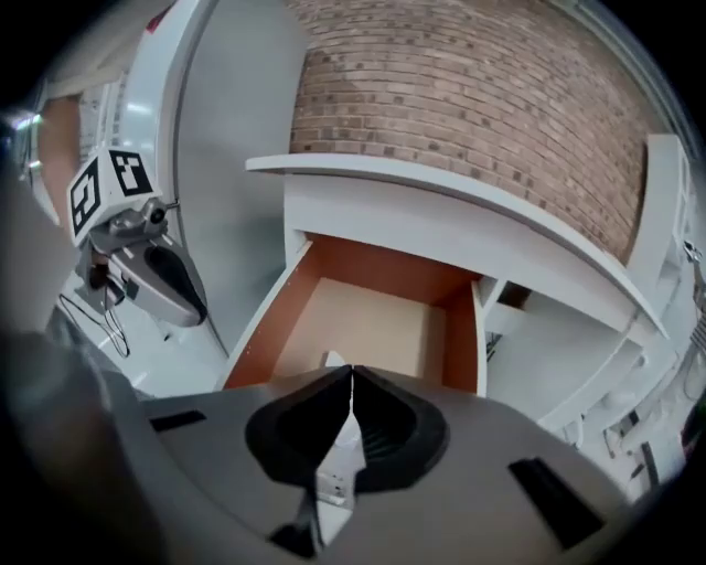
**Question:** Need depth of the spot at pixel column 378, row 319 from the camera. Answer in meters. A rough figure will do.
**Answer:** about 0.31 meters

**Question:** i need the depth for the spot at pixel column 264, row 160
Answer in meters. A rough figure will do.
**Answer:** about 0.14 meters

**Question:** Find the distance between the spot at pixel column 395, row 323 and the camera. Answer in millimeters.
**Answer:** about 308 millimeters

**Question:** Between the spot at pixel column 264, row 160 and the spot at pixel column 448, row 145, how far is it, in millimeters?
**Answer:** about 720 millimeters

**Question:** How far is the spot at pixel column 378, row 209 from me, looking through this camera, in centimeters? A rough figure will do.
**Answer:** about 19 centimeters

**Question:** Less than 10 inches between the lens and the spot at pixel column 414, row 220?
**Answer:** yes

